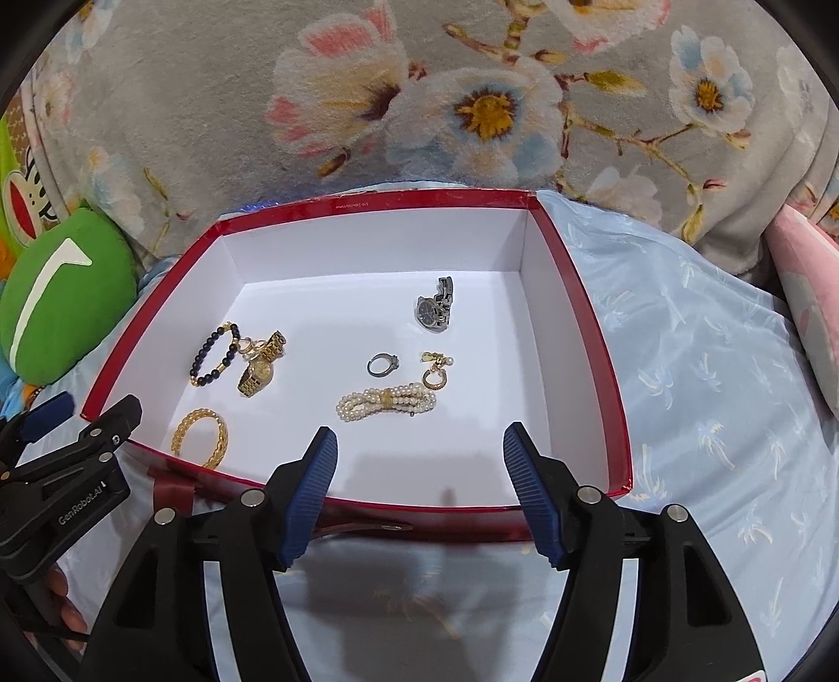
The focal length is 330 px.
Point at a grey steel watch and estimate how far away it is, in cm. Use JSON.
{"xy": [435, 310], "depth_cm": 27.5}
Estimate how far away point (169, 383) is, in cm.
22.7
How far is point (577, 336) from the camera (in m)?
0.17
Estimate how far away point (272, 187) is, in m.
0.37
